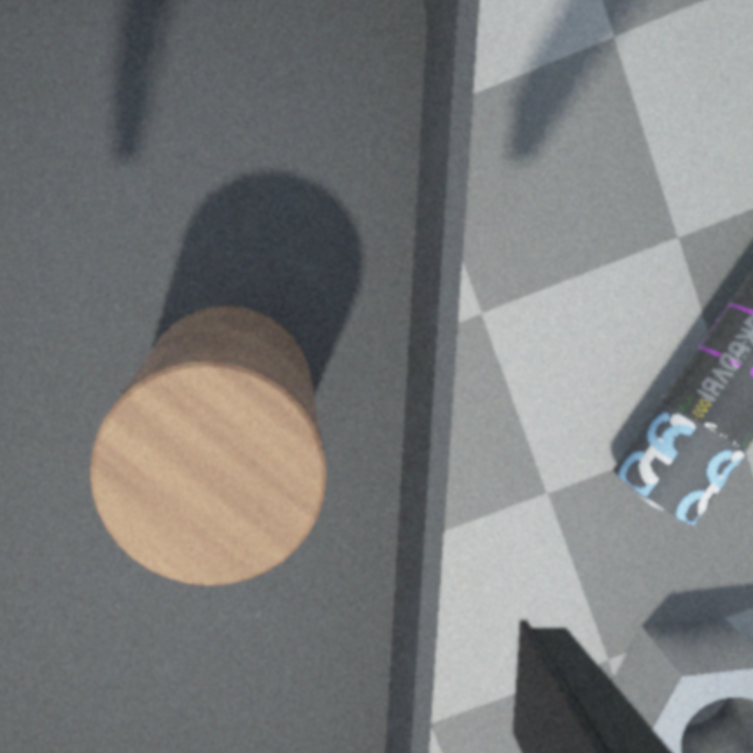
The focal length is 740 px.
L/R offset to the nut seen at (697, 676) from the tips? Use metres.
0.115 m right
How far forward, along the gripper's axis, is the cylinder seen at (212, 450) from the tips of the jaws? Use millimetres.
roughly 49 mm
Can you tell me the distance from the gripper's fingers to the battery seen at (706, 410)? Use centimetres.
roughly 14.2 cm
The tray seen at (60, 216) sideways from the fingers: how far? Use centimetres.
3.9 cm left
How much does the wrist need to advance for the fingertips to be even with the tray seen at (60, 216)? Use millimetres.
roughly 104 mm
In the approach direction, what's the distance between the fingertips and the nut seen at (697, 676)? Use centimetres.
roughly 8.6 cm
